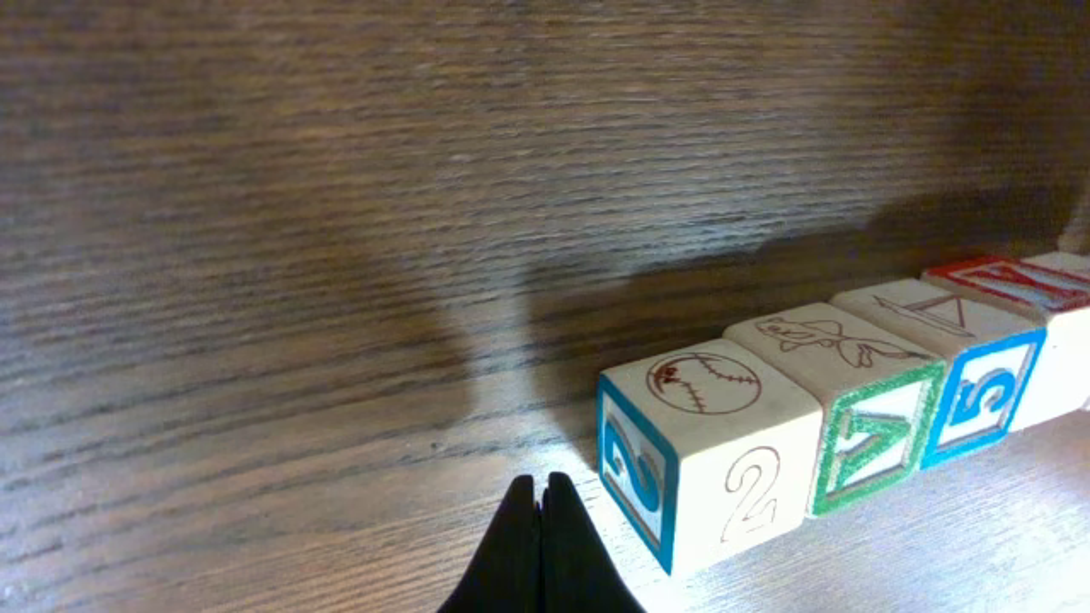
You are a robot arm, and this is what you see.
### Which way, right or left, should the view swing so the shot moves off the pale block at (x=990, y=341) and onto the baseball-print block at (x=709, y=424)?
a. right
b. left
b. left

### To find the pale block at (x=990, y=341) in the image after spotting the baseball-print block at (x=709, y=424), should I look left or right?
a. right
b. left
a. right

